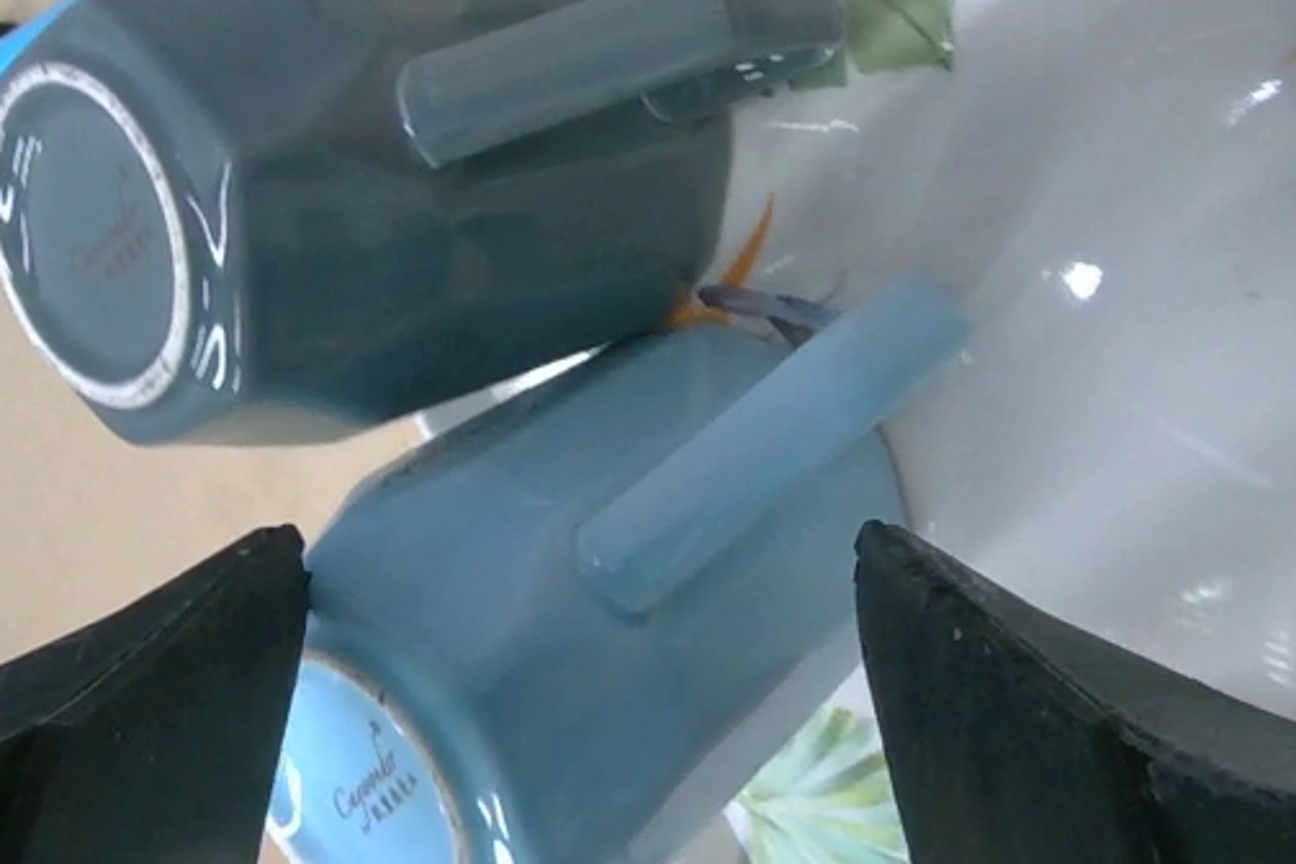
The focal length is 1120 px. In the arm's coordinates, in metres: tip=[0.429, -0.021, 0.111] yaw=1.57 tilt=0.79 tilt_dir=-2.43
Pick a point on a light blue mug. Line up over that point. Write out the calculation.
Light blue mug: pixel (582, 641)
Going straight down, the gripper lands at: (577, 611)
Offset right in the image ≈ 0.003 m
Offset up in the image ≈ -0.002 m
Image right, in the arm's axes = (cos(yaw), sin(yaw)) = (cos(1.57), sin(1.57)) = (0.001, 1.000)
Image up, in the arm's axes = (-sin(yaw), cos(yaw)) = (-1.000, 0.001)
Move = offset right × image right + offset up × image up = 0.003 × (0.001, 1.000) + (-0.002) × (-1.000, 0.001) = (0.002, 0.003) m
New position = tip + move = (0.429, -0.021) + (0.002, 0.003) = (0.431, -0.018) m
Distance to move = √(0.002² + 0.003²) = 0.004 m
Lined up already (within 0.02 m)? 0.004 < 0.02, so yes
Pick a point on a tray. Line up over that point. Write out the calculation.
Tray: pixel (1240, 448)
Going straight down, the gripper lands at: (577, 611)
Offset right in the image ≈ 0.070 m
Offset up in the image ≈ 0.012 m
Image right, in the arm's axes = (cos(yaw), sin(yaw)) = (cos(1.57), sin(1.57)) = (0.001, 1.000)
Image up, in the arm's axes = (-sin(yaw), cos(yaw)) = (-1.000, 0.001)
Move = offset right × image right + offset up × image up = 0.070 × (0.001, 1.000) + 0.012 × (-1.000, 0.001) = (-0.012, 0.070) m
New position = tip + move = (0.429, -0.021) + (-0.012, 0.070) = (0.417, 0.049) m
Distance to move = √((-0.012)² + 0.070²) = 0.071 m
Lined up already (within 0.02 m)? 0.071 ≥ 0.02, so no
